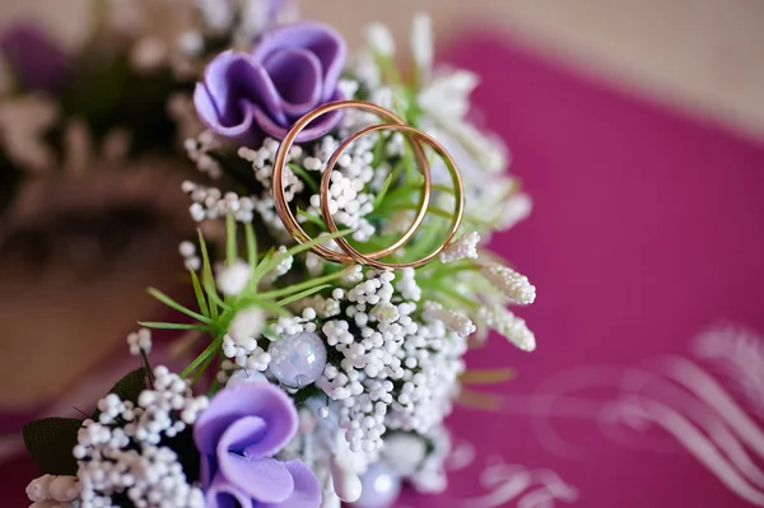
Measured end to end, the purple fabric flower at x=274, y=85 is approximately 22 mm.
In the comparison between the pearl bead at x=298, y=359 and the purple fabric flower at x=274, y=85, the closer to the camera is the pearl bead.
Between the purple fabric flower at x=274, y=85 and the pearl bead at x=298, y=359, the distance is 44 mm.
From the viewpoint of this photo, the white berry cluster at x=367, y=355 is 137 mm away.
